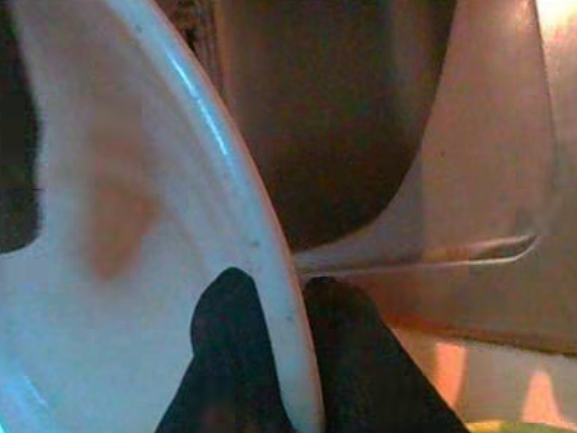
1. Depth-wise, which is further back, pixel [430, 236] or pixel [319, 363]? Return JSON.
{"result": "pixel [430, 236]"}
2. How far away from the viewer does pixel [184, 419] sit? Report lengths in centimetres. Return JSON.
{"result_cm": 6.2}
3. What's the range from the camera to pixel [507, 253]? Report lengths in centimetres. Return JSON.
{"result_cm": 13.4}
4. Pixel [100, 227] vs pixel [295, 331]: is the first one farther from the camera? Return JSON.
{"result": true}
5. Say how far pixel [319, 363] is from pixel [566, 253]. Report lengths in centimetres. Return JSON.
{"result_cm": 6.9}
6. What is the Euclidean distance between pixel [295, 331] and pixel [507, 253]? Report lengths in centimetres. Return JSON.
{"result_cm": 8.4}
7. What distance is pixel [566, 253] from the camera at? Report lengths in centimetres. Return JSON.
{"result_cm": 11.7}
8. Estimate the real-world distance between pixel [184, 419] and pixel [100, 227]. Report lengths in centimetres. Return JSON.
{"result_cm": 7.7}
